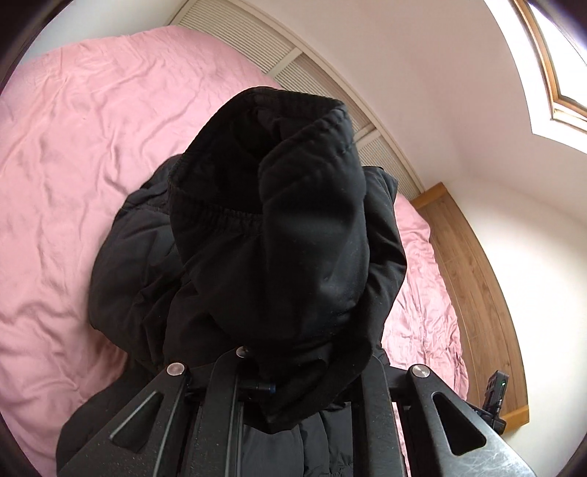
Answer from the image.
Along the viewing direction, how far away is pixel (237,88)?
61.2 centimeters

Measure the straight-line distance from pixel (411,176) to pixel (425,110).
57.1 centimeters

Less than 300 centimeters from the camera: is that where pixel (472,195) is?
yes

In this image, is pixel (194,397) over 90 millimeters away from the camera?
no

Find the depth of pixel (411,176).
156.3 centimeters

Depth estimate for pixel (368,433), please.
4.0 centimeters

